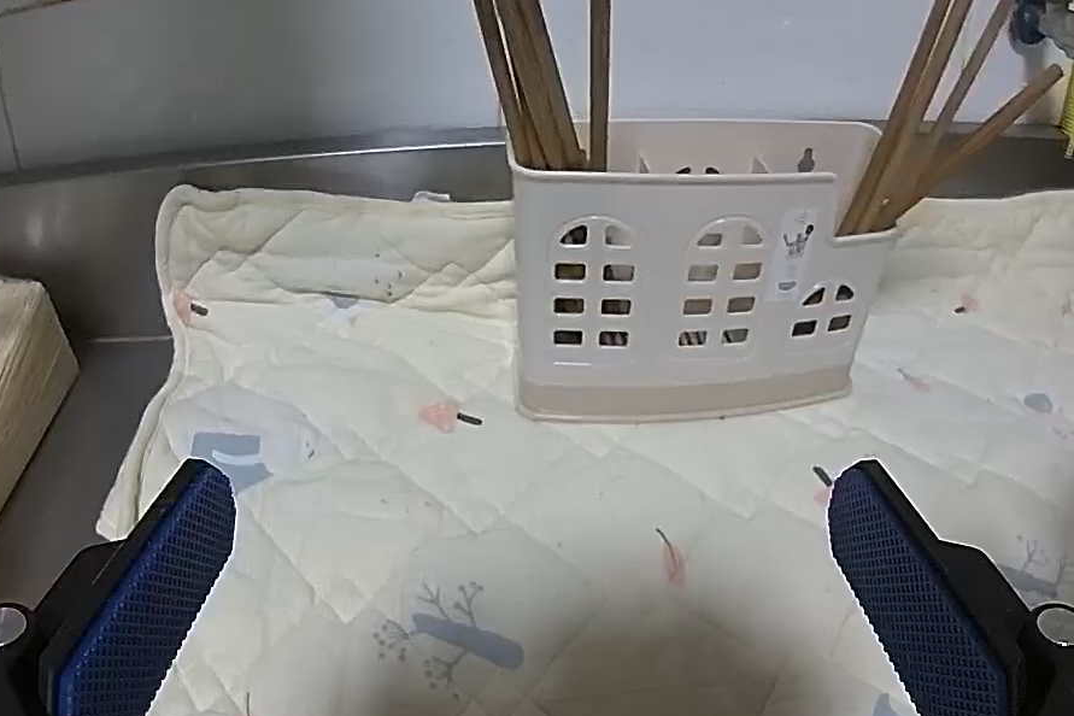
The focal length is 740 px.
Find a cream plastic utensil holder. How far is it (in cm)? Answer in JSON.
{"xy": [688, 276], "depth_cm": 34.2}
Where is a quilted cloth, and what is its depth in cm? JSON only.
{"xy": [508, 694], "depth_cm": 24.9}
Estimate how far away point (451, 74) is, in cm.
42.9
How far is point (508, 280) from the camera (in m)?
0.439
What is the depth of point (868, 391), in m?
0.399
